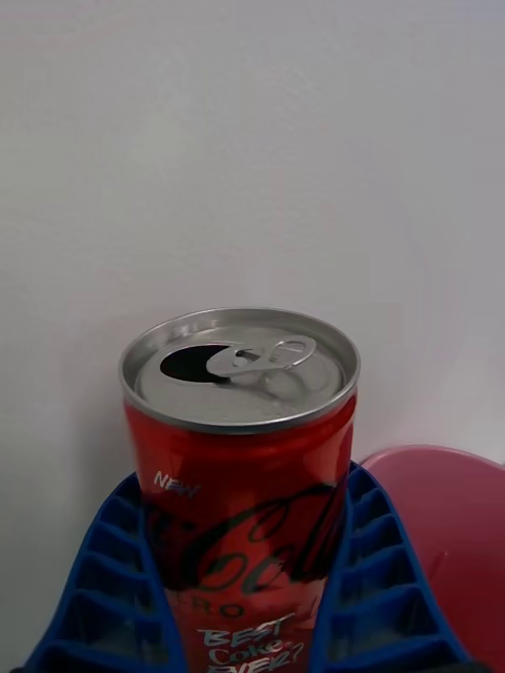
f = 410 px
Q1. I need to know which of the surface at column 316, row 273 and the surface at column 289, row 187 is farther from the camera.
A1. The surface at column 316, row 273.

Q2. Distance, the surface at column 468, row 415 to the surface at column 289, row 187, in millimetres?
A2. Around 296 mm.

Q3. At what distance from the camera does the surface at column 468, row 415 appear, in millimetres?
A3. Around 364 mm.

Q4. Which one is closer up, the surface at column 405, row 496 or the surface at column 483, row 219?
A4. The surface at column 483, row 219.

